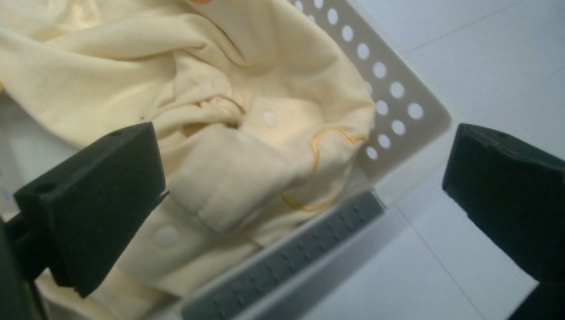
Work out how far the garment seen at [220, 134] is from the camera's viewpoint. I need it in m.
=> 0.12 meters
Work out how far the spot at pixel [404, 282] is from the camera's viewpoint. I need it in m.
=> 0.18 meters
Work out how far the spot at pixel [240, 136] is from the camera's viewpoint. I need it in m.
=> 0.13 meters
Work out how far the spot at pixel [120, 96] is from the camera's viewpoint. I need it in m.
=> 0.19 meters
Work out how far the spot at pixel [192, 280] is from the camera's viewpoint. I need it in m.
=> 0.14 meters
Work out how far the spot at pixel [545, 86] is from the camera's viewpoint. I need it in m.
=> 0.29 meters
